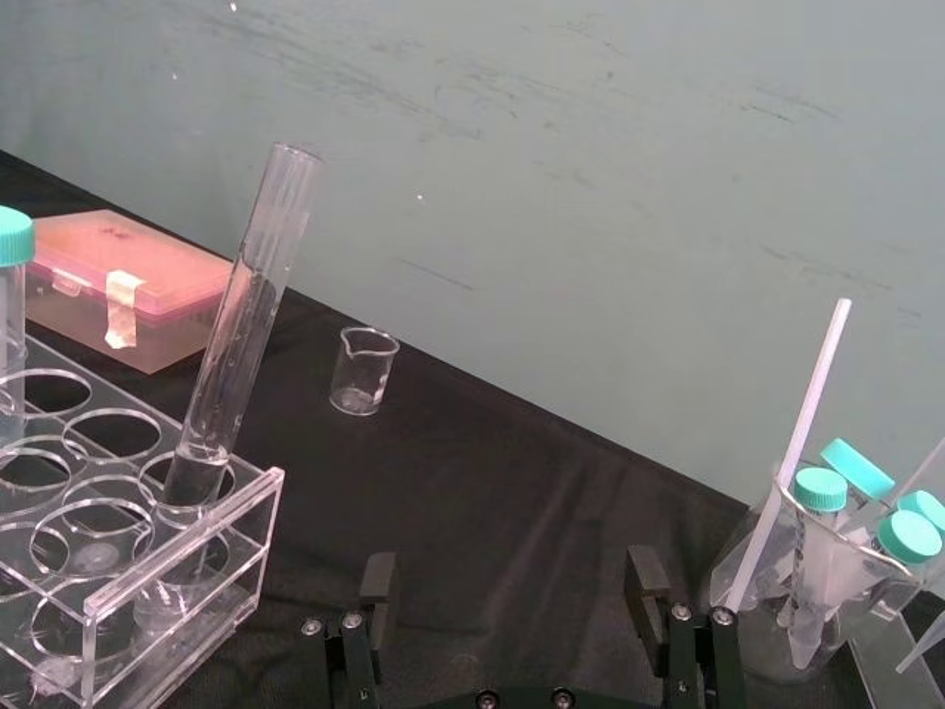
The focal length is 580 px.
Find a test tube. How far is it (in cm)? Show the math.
Position in the image: (290, 180)
Endpoints: (183, 506), (301, 149)
Apparent size = √((301 - 183)² + (506 - 149)²) = 376 px
True size ≈ 12.8 cm
Depth = focal length × true size / apparent size = 580 × 12.8 / 376 = 19.7 cm
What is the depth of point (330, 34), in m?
0.72
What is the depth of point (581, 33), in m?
0.63
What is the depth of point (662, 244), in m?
0.68
